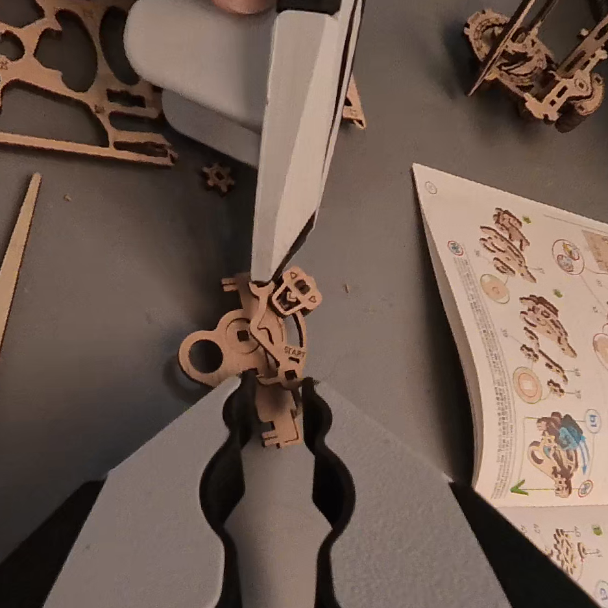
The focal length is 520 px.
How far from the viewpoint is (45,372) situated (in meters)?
0.14

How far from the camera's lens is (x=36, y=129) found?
0.17 meters

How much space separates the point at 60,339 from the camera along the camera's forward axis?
147 millimetres

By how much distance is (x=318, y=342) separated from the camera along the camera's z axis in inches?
7.35

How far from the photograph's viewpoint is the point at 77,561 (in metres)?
0.07

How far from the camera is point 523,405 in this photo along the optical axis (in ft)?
0.64
